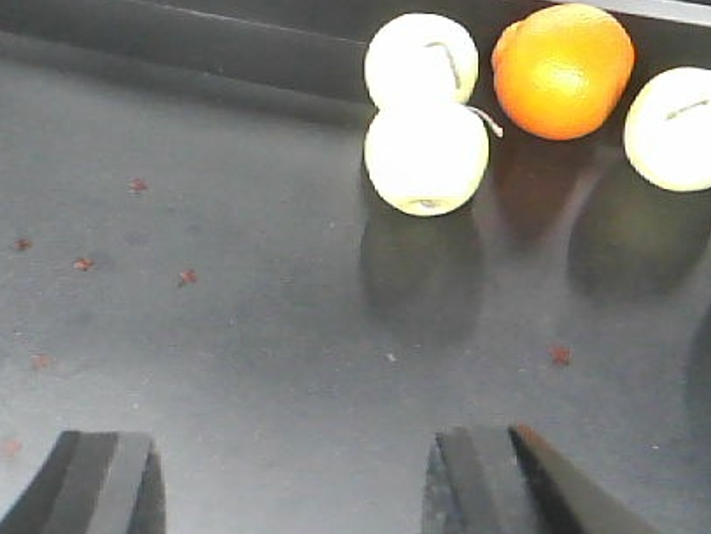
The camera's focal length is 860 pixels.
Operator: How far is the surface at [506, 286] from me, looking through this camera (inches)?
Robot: 22.8
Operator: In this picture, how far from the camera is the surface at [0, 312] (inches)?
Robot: 21.6
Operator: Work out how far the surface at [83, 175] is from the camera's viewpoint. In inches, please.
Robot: 24.6
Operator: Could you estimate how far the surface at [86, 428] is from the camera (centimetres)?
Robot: 50.3
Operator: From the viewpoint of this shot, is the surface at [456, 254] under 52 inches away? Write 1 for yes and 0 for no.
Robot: 1
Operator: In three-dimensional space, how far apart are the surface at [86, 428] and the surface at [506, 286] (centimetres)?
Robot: 28.2
